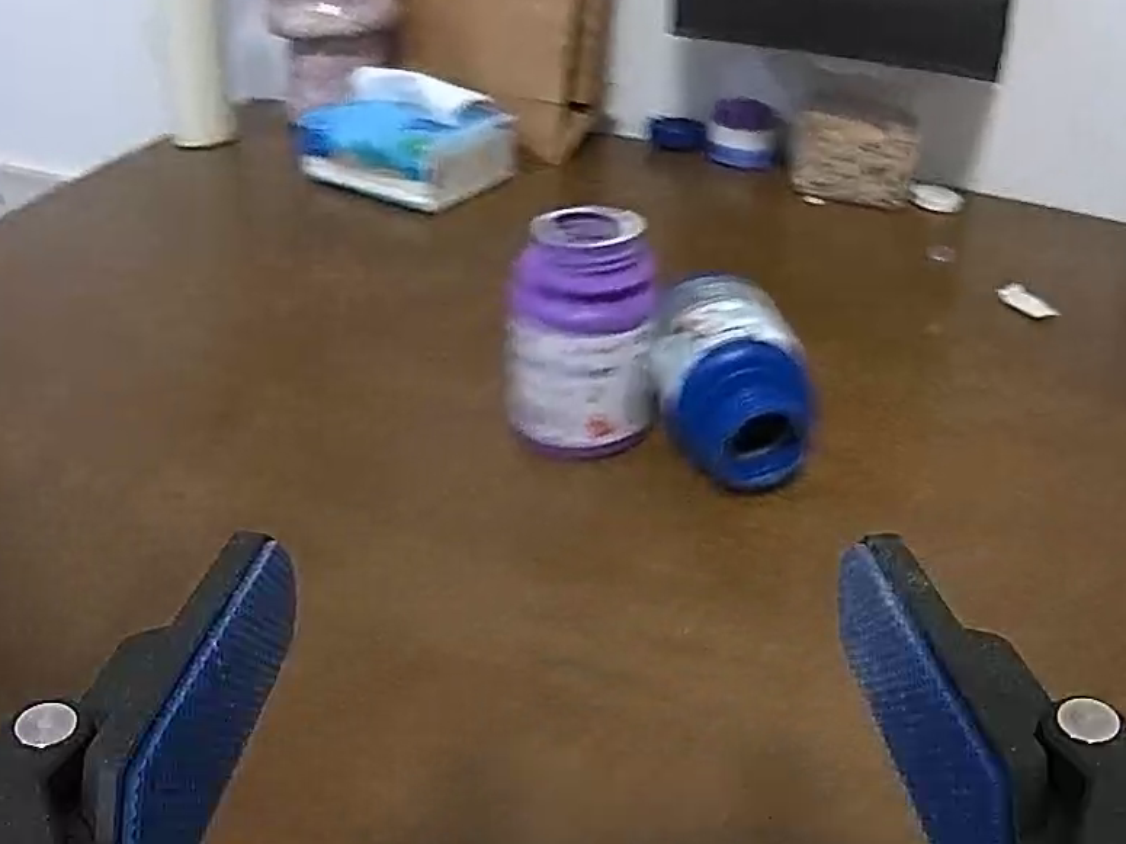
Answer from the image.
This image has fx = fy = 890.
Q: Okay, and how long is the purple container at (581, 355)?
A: 11.0 cm
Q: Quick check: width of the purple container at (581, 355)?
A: 6.1 cm
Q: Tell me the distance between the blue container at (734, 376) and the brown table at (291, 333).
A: 25.7 cm
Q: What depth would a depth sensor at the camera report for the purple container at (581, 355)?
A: 36.7 cm
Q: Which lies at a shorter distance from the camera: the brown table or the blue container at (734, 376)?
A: The blue container
